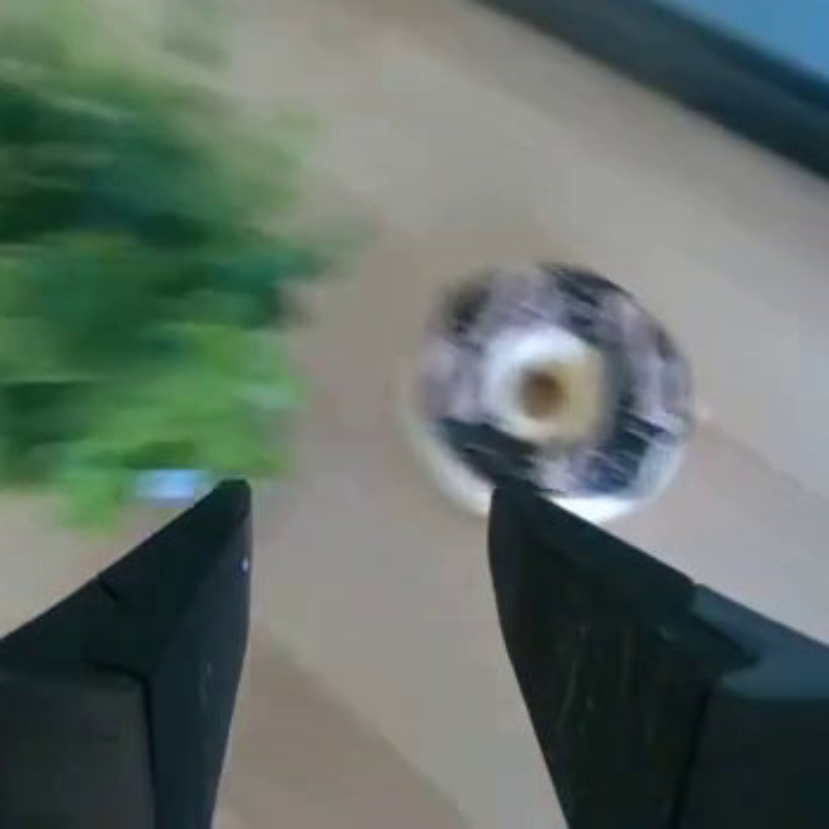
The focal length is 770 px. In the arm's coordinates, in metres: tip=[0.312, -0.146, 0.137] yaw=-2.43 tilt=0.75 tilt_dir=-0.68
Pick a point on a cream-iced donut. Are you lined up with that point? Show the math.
Cream-iced donut: pixel (556, 381)
Spot straight below the gripper: (415, 627)
Error right in the image ~ 0.047 m
Error up in the image ~ 0.069 m
Image right, in the arm's axes = (cos(yaw), sin(yaw)) = (cos(-2.43), sin(-2.43)) = (-0.757, -0.653)
Image up, in the arm's axes = (-sin(yaw), cos(yaw)) = (0.653, -0.757)
Move = error right * image right + error up * image up = 0.047 * (-0.757, -0.653) + 0.069 * (0.653, -0.757) = (0.009, -0.083) m
Goal = tip + move = (0.312, -0.146) + (0.009, -0.083) = (0.321, -0.229) m
Distance to move = sqrt(0.009**2 + (-0.083)**2) = 0.083 m
Lined up (within 0.02 m)? 0.083 >= 0.02, so no
